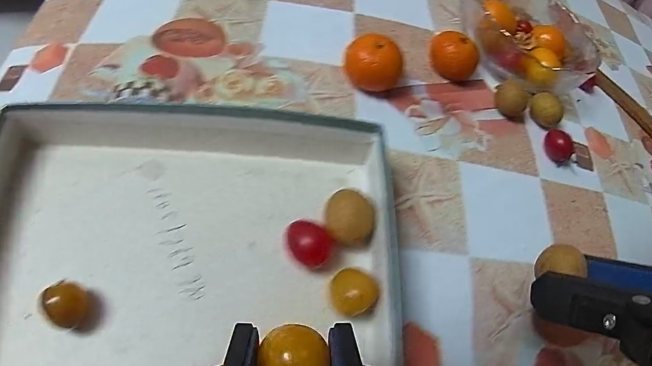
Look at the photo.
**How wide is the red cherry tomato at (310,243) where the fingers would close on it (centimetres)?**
2.4 centimetres

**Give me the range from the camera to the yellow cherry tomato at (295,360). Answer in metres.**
0.110 metres

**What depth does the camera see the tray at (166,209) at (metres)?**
0.207 metres

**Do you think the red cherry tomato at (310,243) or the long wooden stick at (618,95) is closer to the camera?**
The red cherry tomato

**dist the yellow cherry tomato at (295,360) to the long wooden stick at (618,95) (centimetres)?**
39.9 centimetres

